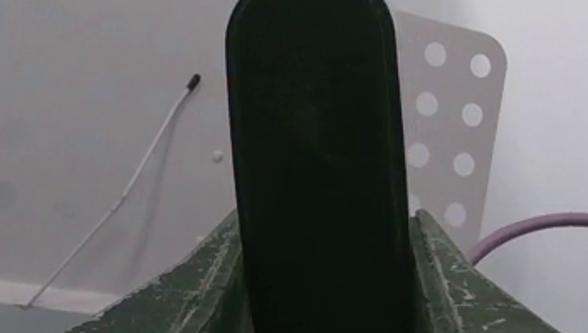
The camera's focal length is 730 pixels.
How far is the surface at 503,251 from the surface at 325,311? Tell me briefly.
As the crow flies, the surface at 503,251 to the surface at 325,311 is 855 millimetres.

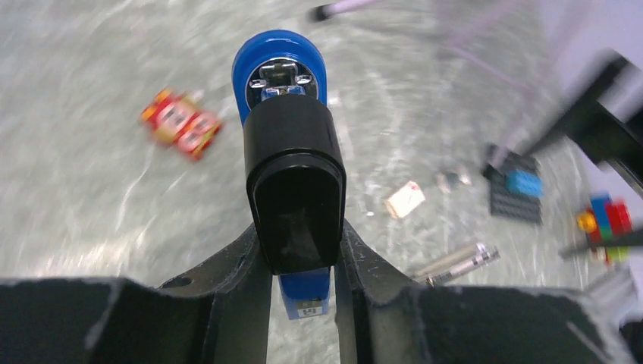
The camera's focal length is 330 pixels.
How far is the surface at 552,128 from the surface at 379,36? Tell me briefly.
As the crow flies, the surface at 552,128 to the surface at 379,36 is 308 millimetres.

